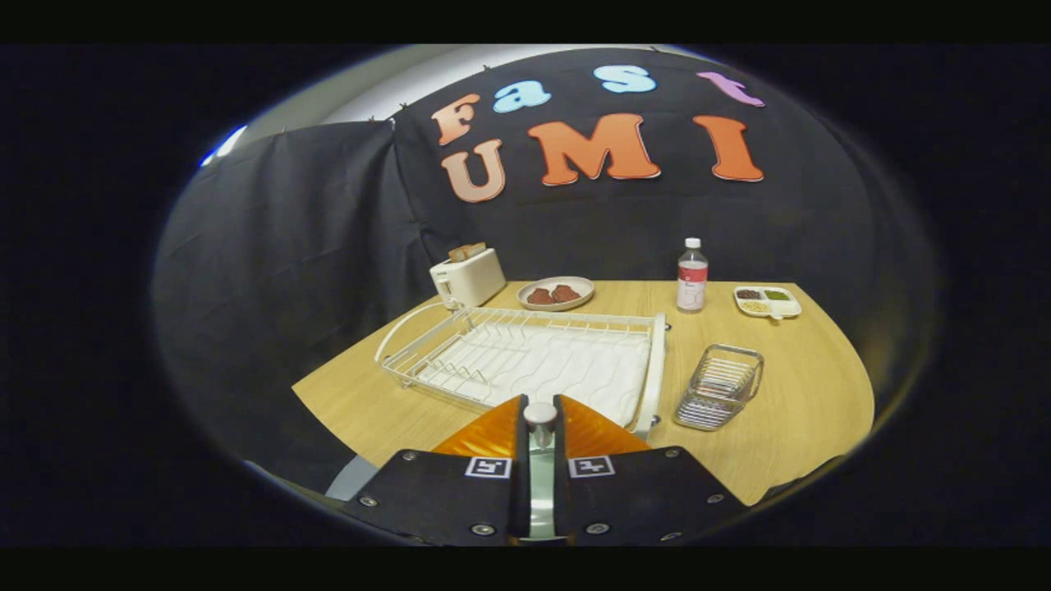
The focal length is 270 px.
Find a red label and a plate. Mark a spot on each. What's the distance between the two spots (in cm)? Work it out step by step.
Red label: at (695, 276), depth ≈ 44.1 cm
Plate: at (581, 284), depth ≈ 73.5 cm
Gap across the image ≈ 17.2 cm
Depth gap = 73.5 − 44.1 = 29.4 cm
Straight-line distance = √(gap across the image² + depth gap²) = √(17.2² + 29.4²) = 34.1 cm
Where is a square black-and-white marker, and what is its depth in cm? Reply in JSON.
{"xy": [487, 466], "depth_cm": 7.2}
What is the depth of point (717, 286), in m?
0.551
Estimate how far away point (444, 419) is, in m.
0.349
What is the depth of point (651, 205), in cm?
73.9
